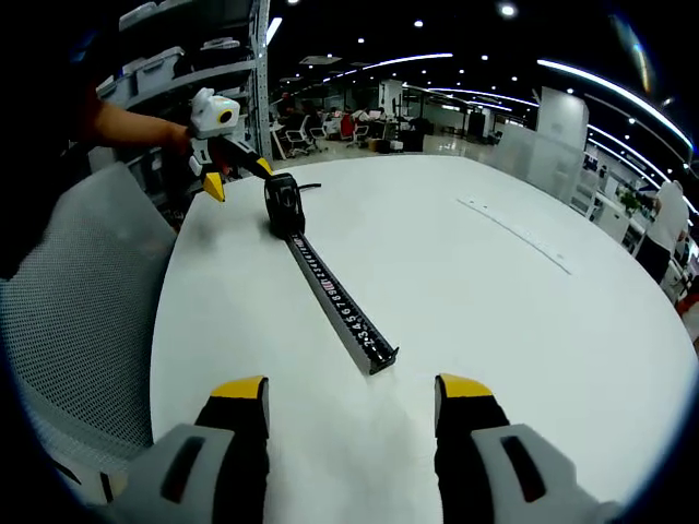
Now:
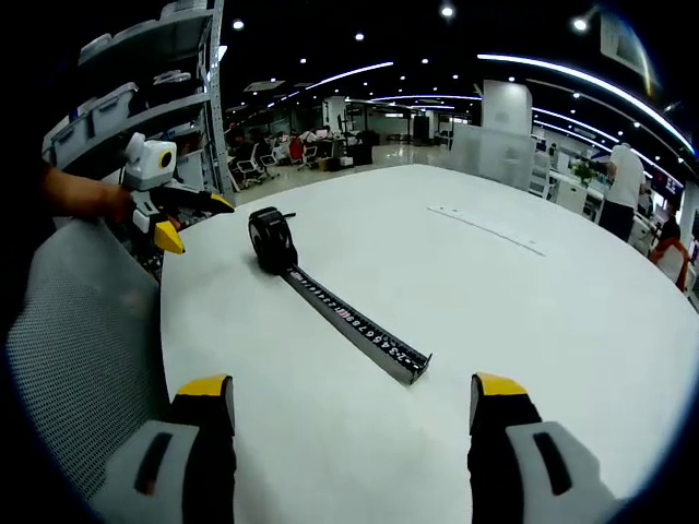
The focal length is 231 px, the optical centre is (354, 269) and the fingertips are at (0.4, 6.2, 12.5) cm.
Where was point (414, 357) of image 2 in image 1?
[381, 346]
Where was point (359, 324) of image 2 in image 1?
[339, 300]
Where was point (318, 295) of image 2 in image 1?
[311, 264]
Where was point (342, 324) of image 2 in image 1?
[323, 297]
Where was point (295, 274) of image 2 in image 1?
[298, 241]
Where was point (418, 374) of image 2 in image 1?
[380, 367]
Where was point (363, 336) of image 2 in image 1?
[337, 313]
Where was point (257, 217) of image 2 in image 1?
[270, 181]
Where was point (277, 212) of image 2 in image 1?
[291, 178]
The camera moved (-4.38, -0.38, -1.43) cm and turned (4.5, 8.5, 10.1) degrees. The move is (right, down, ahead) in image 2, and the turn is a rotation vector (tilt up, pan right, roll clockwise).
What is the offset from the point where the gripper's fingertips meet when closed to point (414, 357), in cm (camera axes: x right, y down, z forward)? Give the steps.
In image 1: (381, 346)
Lens distortion: small
With the camera's turn undone = (381, 346) rotated by (-4.5, -8.5, -10.1) degrees = (362, 363)
Shift in x = 362 − 414 = -52 px
Pixels from centre = 362 − 354 = 8 px
Depth = (focal length × move right − pixels from centre × move ahead) ÷ shift = (231 × (-4.38) − 8 × (-1.43)) ÷ (-52) = (-1011.78 − (-11.44)) ÷ (-52) = -1000.34 ÷ (-52) = 19.2 cm
Right of the camera ≈ 5.3 cm
Down from the camera ≈ 7.9 cm
From the fingertips = (right, down, depth) − fingertips = (5.3, 7.9, 19.2) − (0.4, 6.2, 12.5) = (4.9, 1.7, 6.7) cm
Between the fingers? no
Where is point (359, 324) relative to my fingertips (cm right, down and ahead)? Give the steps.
In image 1: (339, 300)
Lens distortion: small
With the camera's turn undone = (339, 300) rotated by (-4.5, -8.5, -10.1) degrees = (311, 325)
Shift in x = 311 − 359 = -48 px
Pixels from centre = 311 − 354 = -43 px
Depth = (focal length × move right − pixels from centre × move ahead) ÷ shift = (231 × (-4.38) − (-43) × (-1.43)) ÷ (-48) = (-1011.78 − 61.49) ÷ (-48) = -1073.27 ÷ (-48) = 22.4 cm
Right of the camera = (x − centre x) × depth ÷ focal length = (359 − 354) × 22.4 ÷ 231 = 0.5 cm
Down from the camera = (y − centre y) × depth ÷ focal length = (324 − 269) × 22.4 ÷ 231 = 5.3 cm
From the fingertips = (right, down, depth) − fingertips = (0.5, 5.3, 22.4) − (0.4, 6.2, 12.5) = (0.1, -0.9, 9.9) cm
Between the fingers? no
